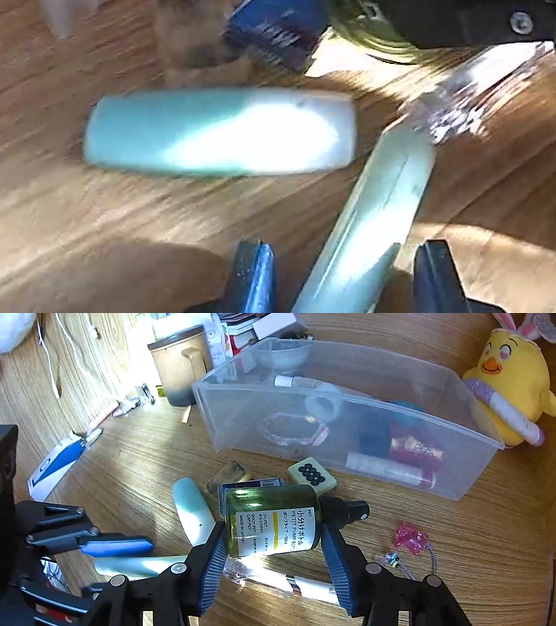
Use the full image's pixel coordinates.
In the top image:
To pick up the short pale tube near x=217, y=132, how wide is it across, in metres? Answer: ~0.02 m
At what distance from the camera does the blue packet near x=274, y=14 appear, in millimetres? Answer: ~164 mm
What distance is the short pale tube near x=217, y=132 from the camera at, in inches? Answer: ~5 in
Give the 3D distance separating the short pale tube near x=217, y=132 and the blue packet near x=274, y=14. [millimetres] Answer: ~43 mm
